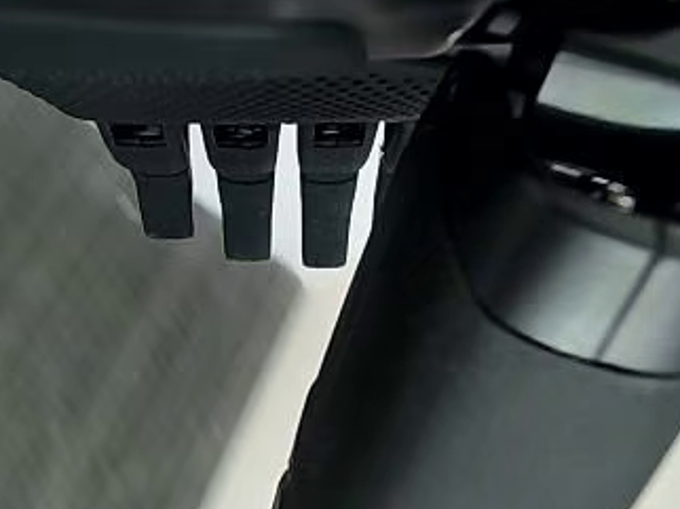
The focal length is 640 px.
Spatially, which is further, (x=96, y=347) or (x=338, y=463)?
(x=96, y=347)

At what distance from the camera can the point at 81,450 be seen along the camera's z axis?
0.589m

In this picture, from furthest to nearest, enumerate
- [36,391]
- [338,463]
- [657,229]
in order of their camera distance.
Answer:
[36,391], [338,463], [657,229]

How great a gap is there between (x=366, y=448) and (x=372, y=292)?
0.018 m

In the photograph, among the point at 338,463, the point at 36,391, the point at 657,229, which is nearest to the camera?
the point at 657,229

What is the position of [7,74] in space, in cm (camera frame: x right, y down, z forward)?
(-3.8, -2.0, 6.9)

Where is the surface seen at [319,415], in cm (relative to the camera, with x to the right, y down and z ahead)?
(-0.3, 2.0, 8.0)

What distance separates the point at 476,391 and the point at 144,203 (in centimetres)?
10.8

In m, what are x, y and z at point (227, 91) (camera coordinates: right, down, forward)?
(-0.016, -0.023, 0.088)

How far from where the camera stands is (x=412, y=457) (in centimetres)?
6.9

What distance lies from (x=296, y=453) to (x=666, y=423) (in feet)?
0.144

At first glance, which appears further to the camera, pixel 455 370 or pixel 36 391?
pixel 36 391

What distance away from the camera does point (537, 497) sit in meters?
0.070

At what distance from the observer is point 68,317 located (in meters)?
0.593

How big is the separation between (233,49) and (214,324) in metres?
0.651

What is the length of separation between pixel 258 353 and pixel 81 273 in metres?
0.195

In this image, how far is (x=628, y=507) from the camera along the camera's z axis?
0.239 feet

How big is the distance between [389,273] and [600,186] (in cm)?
2.2

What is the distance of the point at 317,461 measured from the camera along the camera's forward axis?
0.262 ft

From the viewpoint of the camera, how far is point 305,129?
0.123 meters

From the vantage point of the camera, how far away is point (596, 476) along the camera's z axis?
69 millimetres

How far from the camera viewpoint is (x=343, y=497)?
7.7 cm
